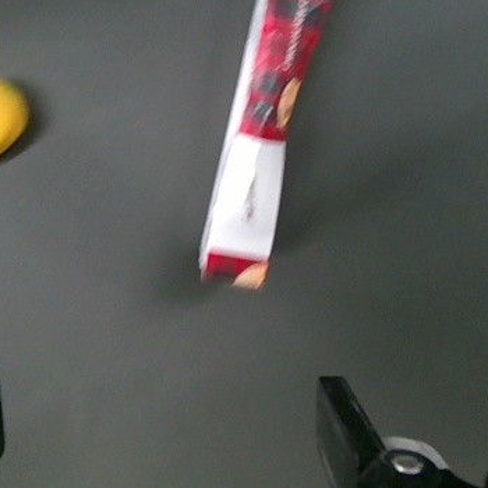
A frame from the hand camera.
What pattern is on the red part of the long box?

A dark plaid or checked pattern

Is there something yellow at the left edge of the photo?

Yes, a rounded yellow object

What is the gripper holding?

Nothing that can be seen

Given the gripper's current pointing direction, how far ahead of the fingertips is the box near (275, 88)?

16.6 centimetres

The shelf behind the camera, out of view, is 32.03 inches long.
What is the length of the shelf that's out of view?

32.03 inches

